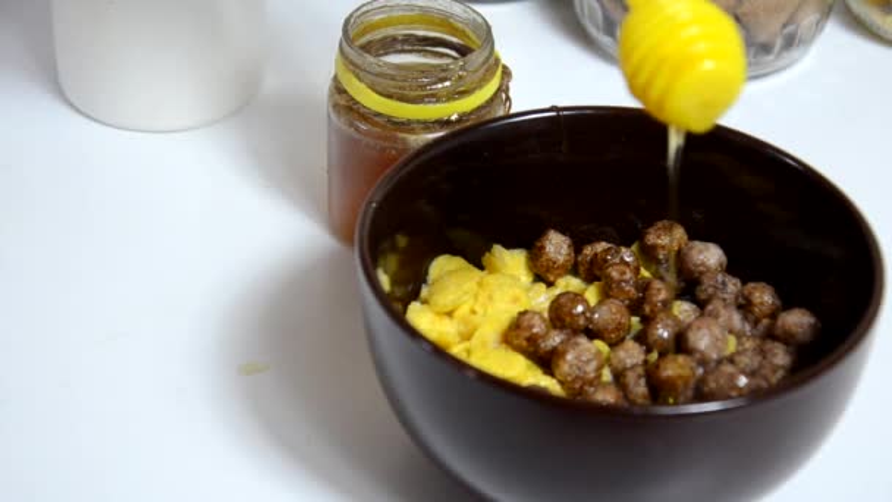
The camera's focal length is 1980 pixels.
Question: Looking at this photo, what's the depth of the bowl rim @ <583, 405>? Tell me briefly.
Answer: I'd say 0.489 metres.

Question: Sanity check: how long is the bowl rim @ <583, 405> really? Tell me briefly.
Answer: 0.139 metres, roughly.

